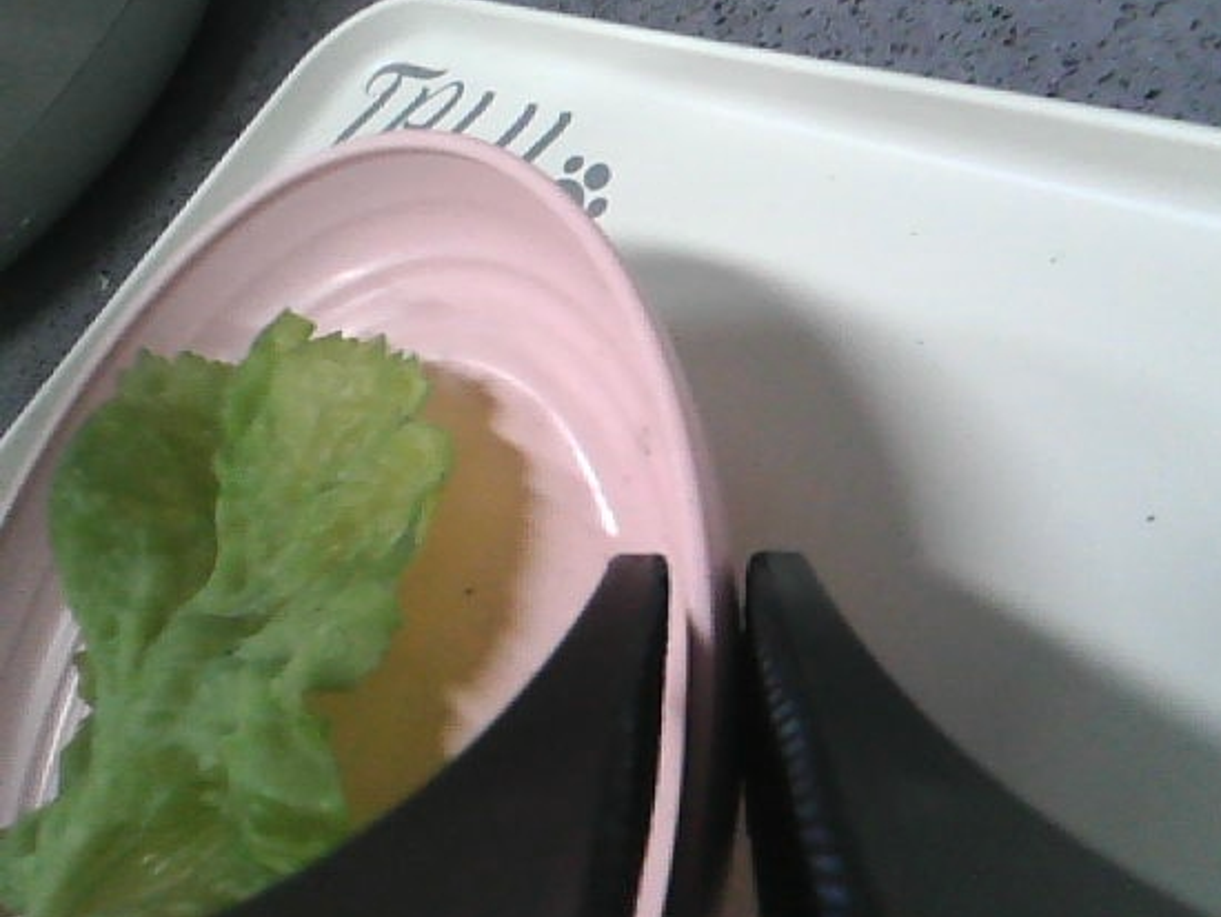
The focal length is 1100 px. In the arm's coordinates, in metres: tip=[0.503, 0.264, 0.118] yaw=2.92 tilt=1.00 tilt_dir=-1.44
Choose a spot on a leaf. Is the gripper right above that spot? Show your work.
Leaf: pixel (245, 507)
Where the gripper would land: (709, 633)
Gap right in the picture ≈ -0.092 m
Gap up in the picture ≈ 0.037 m
Picture right, in the arm's axes = (cos(yaw), sin(yaw)) = (cos(2.92), sin(2.92)) = (-0.976, 0.220)
Picture up, in the arm's axes = (-sin(yaw), cos(yaw)) = (-0.220, -0.976)
Move = gap right * picture right + gap up * picture up = -0.092 * (-0.976, 0.220) + 0.037 * (-0.220, -0.976) = (0.082, -0.056) m
Target = tip + move = (0.503, 0.264) + (0.082, -0.056) = (0.585, 0.208) m
Distance to move = sqrt(0.082^2 + (-0.056)^2) = 0.099 m
Lined up (within 0.02 m)? 0.099 >= 0.02, so no
